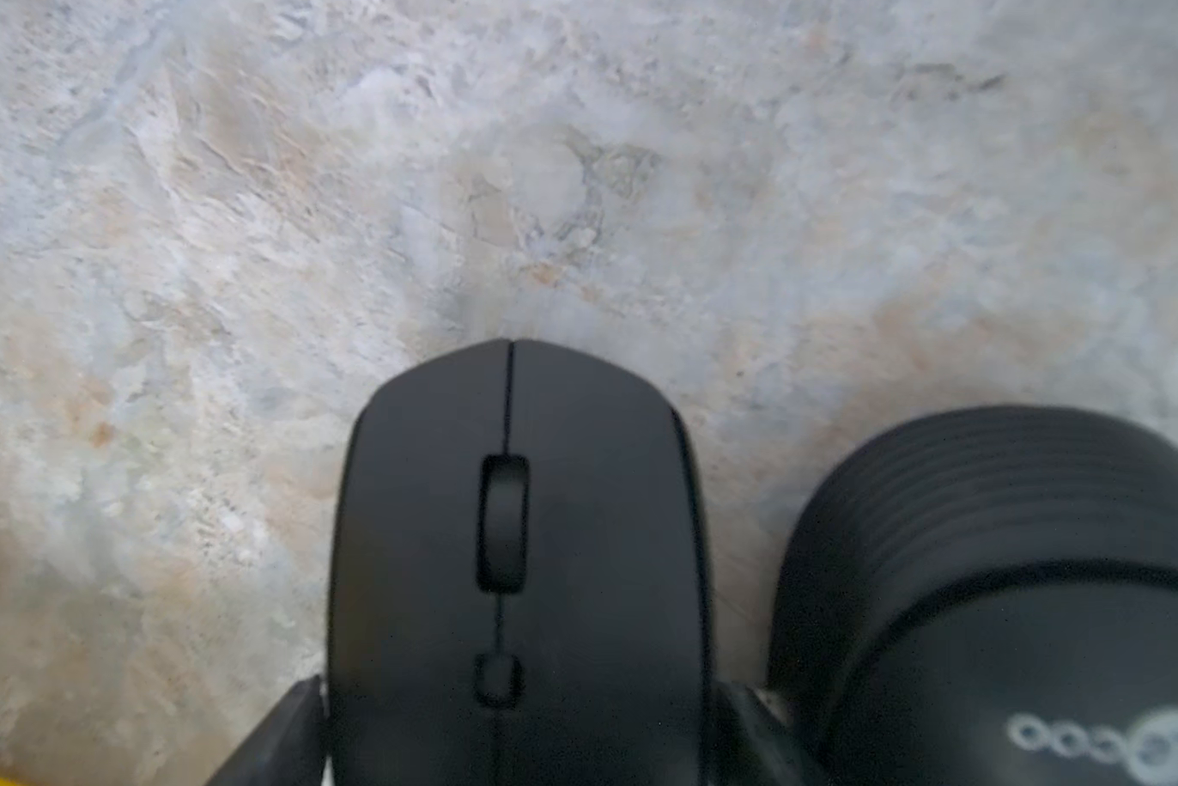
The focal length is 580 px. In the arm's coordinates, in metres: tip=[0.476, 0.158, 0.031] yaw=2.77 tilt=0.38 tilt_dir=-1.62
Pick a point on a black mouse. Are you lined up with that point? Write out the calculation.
Black mouse: pixel (509, 567)
Where the gripper would land: (543, 716)
Error right in the image ≈ -0.004 m
Error up in the image ≈ 0.029 m
Image right, in the arm's axes = (cos(yaw), sin(yaw)) = (cos(2.77), sin(2.77)) = (-0.932, 0.363)
Image up, in the arm's axes = (-sin(yaw), cos(yaw)) = (-0.363, -0.932)
Move = error right × image right + error up × image up = -0.004 × (-0.932, 0.363) + 0.029 × (-0.363, -0.932) = (-0.007, -0.028) m
New position = tip + move = (0.476, 0.158) + (-0.007, -0.028) = (0.469, 0.130) m
Distance to move = √((-0.007)² + (-0.028)²) = 0.029 m
Lined up (within 0.02 m)? 0.029 ≥ 0.02, so no
